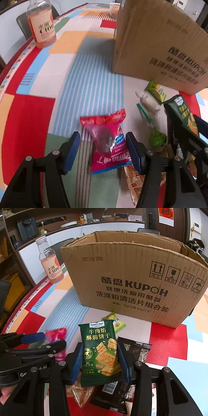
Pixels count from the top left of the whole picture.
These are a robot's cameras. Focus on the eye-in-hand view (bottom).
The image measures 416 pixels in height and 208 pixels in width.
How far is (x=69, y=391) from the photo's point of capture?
0.311 ft

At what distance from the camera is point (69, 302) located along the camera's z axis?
255mm

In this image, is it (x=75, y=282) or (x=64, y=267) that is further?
(x=64, y=267)

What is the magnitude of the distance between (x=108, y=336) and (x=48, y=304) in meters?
0.233

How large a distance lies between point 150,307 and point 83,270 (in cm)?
12.7

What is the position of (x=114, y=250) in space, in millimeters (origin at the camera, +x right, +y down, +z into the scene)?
(13, -74, 102)

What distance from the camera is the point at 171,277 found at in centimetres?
9.8

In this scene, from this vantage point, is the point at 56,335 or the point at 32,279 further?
the point at 32,279

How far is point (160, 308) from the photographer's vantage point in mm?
147

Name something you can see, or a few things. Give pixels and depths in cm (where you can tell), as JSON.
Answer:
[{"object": "black packet", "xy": [135, 352]}, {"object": "green cracker packet", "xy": [99, 354], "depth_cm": 10.5}, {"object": "open cardboard box", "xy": [132, 278], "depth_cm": 12.7}]

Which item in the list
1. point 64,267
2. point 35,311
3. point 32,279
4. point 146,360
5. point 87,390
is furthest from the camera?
point 32,279

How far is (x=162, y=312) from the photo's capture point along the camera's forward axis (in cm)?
15.1

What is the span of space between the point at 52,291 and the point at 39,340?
0.636 feet

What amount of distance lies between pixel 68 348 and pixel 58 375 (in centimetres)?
12.5

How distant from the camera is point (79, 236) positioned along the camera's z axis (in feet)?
3.624

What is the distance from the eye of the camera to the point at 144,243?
0.179 metres

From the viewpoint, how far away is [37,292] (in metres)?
0.317

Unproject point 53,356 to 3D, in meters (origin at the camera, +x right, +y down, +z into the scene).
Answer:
(-0.058, 0.050, 0.094)
